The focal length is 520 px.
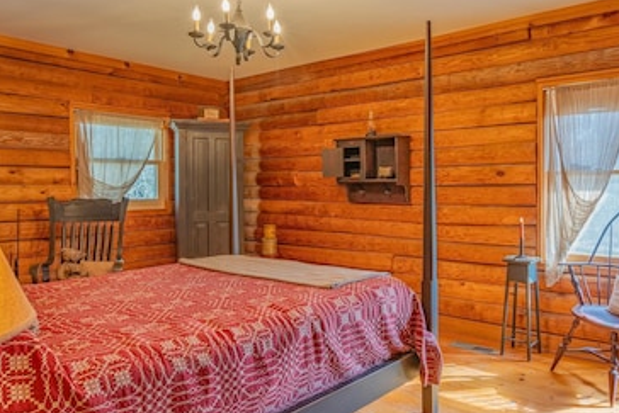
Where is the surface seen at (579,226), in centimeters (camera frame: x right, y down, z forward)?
(194, 15, 357)

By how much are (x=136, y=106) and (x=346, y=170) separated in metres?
2.22

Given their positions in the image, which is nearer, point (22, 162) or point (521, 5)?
point (521, 5)

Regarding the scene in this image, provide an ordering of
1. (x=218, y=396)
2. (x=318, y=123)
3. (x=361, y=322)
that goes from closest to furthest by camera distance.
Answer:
(x=218, y=396)
(x=361, y=322)
(x=318, y=123)

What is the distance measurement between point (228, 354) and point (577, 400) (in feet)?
7.28

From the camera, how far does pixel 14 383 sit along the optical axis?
1490 millimetres

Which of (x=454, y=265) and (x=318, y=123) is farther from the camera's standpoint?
(x=318, y=123)

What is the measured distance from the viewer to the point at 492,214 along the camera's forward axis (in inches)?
159

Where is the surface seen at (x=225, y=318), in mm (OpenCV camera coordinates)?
(-323, 439, 2077)

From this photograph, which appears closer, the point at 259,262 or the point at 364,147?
the point at 259,262

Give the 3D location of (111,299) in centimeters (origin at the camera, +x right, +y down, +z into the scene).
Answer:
(-88, 42, 242)

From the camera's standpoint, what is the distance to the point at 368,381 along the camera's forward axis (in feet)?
8.13

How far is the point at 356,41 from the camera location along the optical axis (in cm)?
454

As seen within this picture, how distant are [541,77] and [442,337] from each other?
88.5 inches

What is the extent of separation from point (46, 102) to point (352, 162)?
2745 mm

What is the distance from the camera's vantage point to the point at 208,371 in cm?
185

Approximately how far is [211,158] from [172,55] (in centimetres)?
109

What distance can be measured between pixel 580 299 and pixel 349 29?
2677mm

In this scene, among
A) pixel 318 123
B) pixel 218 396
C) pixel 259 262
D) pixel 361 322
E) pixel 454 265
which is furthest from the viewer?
pixel 318 123

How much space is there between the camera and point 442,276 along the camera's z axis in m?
4.37

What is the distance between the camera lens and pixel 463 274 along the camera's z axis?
424cm

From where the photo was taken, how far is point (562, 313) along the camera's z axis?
3711 millimetres

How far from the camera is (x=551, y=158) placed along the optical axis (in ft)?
12.1
